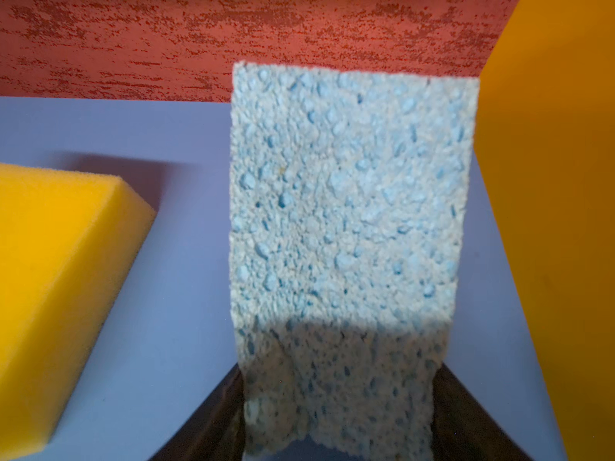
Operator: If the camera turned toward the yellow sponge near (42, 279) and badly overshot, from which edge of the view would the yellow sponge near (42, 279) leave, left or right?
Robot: right
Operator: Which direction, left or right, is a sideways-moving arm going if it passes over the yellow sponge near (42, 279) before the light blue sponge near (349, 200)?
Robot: right
